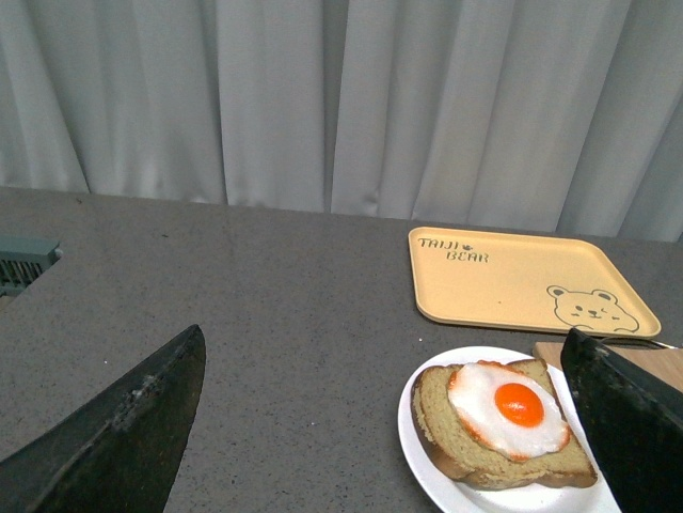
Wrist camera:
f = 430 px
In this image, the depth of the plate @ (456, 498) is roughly 13 in.
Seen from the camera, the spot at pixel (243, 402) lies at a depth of 16 in.
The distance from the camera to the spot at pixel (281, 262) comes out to 25 in.
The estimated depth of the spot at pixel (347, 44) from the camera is 23 in.
